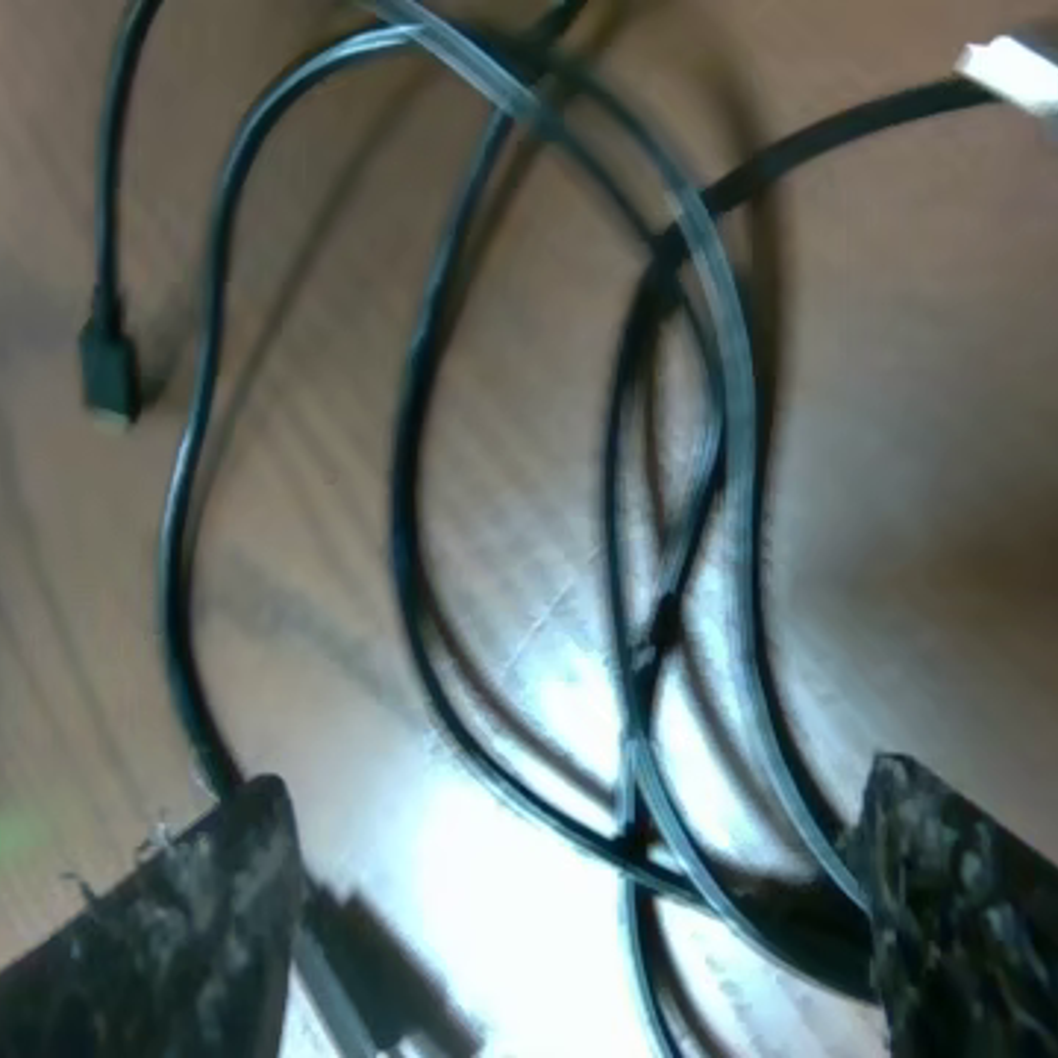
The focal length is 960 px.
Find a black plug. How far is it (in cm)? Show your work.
Pixel: (110, 357)
Opposite edges: (110, 295), (110, 421)
Apparent size = 421 − 295 = 126 px
Actual size ≈ 2.8 cm
Distance = focal length × actual size ÷ apparent size = 960 × 2.8 ÷ 126 = 21.3 cm
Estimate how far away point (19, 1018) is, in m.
0.058
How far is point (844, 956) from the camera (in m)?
0.083
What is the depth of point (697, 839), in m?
0.155
